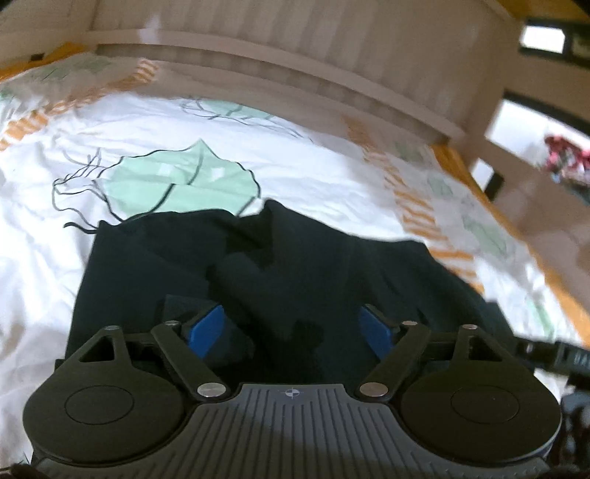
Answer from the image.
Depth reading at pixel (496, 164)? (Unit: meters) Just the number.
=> 0.873
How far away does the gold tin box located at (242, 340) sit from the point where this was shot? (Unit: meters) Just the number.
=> Gold tin box not visible
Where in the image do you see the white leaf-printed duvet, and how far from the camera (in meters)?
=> (155, 133), 0.440 metres
